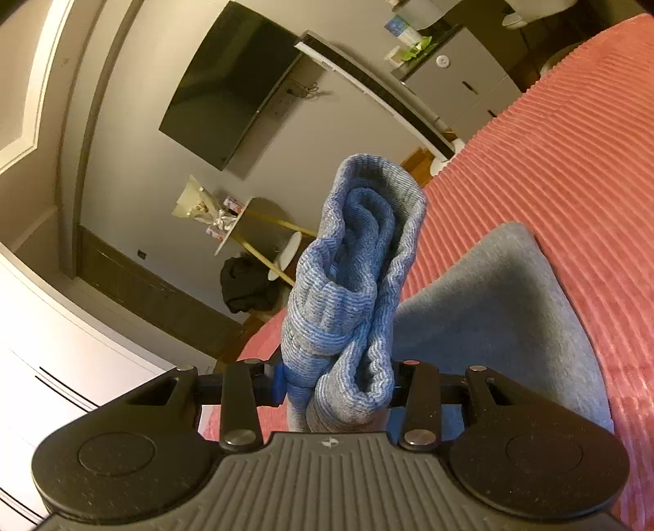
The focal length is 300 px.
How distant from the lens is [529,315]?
8.53 inches

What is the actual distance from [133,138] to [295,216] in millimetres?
1475

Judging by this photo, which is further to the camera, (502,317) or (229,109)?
(229,109)

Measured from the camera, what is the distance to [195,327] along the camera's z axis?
3.100 m

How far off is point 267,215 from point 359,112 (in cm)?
103.0

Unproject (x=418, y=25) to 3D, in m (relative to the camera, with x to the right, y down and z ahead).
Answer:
(0.436, -1.244, 1.066)

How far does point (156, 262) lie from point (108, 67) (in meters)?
1.900

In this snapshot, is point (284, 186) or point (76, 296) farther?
point (76, 296)

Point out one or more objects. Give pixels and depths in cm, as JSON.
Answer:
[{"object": "wall-mounted screen", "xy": [229, 86], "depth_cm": 153.8}]

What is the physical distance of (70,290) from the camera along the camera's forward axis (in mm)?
2649

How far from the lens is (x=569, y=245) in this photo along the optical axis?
0.749ft

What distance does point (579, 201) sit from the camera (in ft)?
0.767

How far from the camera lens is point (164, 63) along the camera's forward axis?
1445 millimetres

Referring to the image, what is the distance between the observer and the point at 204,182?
2100mm

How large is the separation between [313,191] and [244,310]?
1.024 metres

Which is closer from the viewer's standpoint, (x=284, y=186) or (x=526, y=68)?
(x=526, y=68)

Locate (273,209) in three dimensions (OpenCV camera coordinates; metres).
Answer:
(-0.421, -0.518, 2.231)

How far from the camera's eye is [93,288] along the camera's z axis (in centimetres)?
283.4
